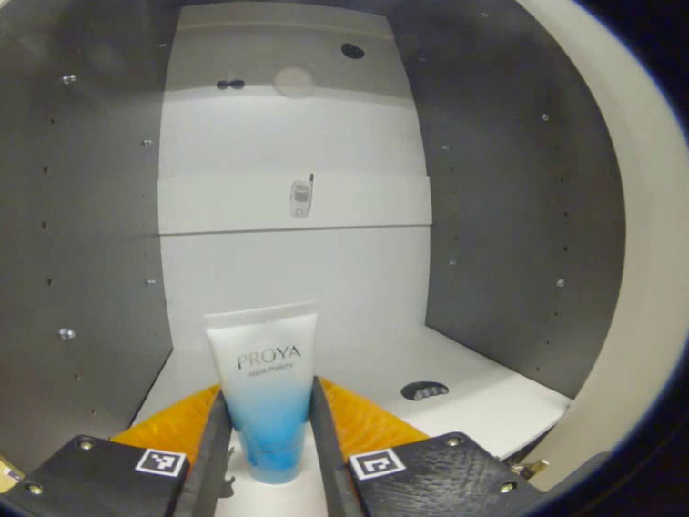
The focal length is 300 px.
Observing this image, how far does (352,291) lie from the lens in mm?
105

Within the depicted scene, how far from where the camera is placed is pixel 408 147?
10.9cm

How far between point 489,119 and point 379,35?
0.082 m

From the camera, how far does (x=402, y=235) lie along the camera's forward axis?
11.0 cm

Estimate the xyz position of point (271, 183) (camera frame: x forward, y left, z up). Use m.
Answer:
(0.092, 0.024, 0.029)

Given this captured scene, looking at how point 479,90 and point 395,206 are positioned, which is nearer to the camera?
point 479,90

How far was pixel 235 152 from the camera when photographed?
87 millimetres

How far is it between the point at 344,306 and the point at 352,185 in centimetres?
4.9

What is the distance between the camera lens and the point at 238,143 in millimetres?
87

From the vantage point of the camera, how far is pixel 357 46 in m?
0.101

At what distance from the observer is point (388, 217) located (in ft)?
0.351

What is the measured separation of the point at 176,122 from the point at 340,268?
8.4cm

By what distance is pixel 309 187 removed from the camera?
9.6 cm

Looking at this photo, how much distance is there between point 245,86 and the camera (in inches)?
3.39

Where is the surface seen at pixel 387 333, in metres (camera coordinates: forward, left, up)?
(0.110, -0.018, -0.033)

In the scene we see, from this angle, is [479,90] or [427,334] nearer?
[479,90]

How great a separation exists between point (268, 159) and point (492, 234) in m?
0.079

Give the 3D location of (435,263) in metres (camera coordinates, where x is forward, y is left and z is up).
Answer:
(0.114, -0.037, -0.003)

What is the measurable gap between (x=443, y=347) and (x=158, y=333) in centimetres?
9.6

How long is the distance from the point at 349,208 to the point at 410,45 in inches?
3.76
